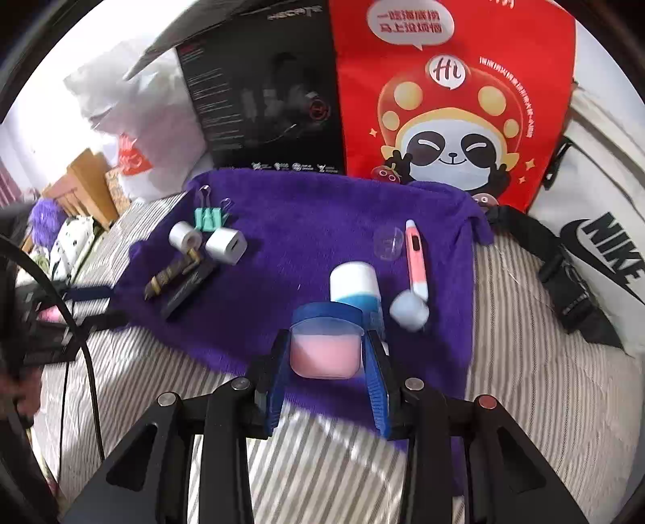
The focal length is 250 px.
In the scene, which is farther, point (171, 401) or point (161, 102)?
point (161, 102)

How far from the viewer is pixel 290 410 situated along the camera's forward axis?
158 millimetres

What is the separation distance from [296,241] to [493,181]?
0.22 metres

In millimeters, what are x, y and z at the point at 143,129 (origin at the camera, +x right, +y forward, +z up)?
(-243, 218, 191)

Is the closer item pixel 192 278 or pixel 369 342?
pixel 369 342

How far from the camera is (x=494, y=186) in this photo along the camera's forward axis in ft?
0.69

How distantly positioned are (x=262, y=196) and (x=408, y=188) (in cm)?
16.7

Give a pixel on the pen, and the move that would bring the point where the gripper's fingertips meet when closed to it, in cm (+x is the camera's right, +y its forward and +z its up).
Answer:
[415,258], offset (7.2, 6.9, 5.0)

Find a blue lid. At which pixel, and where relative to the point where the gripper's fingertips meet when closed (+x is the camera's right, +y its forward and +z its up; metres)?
(327,311), offset (-0.001, -0.013, 0.019)

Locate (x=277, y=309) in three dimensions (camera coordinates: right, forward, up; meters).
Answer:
(-0.041, 0.202, -0.030)

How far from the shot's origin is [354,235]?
238 millimetres

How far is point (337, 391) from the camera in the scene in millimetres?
156

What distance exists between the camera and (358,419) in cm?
14.0

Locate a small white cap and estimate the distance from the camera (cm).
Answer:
(408,313), 16.7 cm

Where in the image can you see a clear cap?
(388,243)

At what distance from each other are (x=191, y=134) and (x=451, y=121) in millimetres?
340

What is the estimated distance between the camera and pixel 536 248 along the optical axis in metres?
0.20

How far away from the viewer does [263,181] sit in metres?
0.27

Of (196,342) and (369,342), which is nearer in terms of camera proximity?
(369,342)

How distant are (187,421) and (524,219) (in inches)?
12.52

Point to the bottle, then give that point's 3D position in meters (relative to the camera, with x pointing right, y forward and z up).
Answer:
(354,282), at (0.018, 0.168, -0.006)

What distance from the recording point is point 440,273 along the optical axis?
20.1cm
